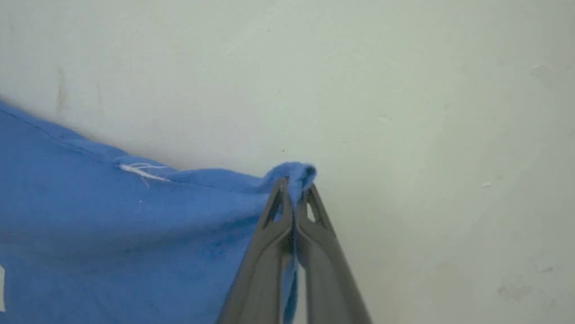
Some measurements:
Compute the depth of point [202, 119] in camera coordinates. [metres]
0.150m

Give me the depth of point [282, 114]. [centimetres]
14.4cm

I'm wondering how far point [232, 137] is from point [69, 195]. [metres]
0.095m

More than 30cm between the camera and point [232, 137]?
No

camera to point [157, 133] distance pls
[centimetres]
15.4cm

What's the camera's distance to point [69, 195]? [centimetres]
15.3cm

